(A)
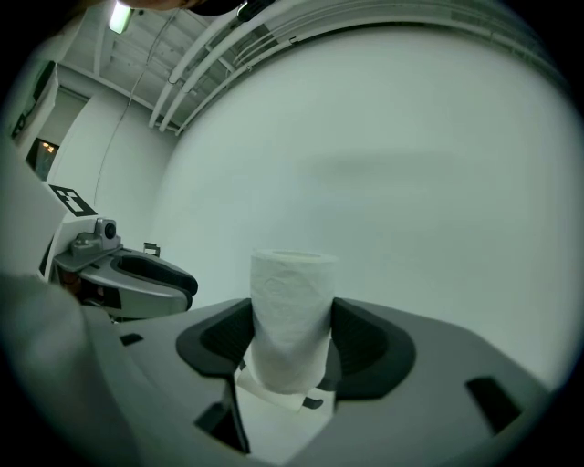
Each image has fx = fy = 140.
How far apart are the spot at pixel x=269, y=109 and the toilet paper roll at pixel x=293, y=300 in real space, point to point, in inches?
22.5
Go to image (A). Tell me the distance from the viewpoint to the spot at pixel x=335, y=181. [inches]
9.3
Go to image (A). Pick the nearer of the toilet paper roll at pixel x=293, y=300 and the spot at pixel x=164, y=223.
toilet paper roll at pixel x=293, y=300
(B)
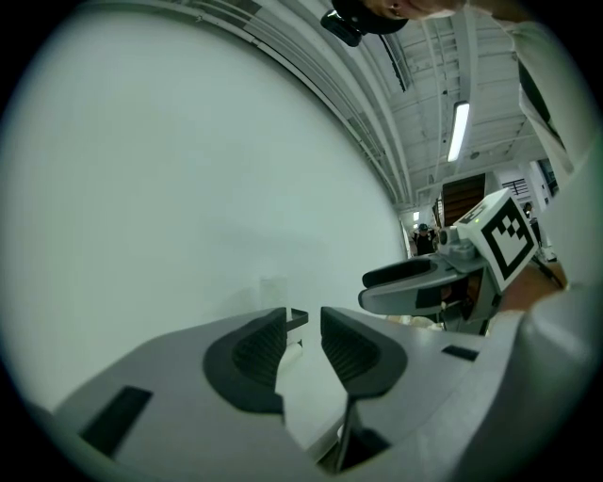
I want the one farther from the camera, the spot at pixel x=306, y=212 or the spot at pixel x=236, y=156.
spot at pixel x=306, y=212
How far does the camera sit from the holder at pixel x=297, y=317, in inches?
11.2
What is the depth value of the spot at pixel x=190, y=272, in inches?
8.9
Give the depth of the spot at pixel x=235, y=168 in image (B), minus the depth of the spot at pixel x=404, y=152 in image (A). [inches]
6.0
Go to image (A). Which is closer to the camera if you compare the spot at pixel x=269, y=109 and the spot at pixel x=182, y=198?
spot at pixel x=269, y=109
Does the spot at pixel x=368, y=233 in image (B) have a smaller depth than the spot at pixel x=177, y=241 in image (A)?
no
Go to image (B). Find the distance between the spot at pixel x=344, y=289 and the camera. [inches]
24.8
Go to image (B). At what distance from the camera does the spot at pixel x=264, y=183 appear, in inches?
15.9
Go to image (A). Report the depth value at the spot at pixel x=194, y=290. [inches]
5.1
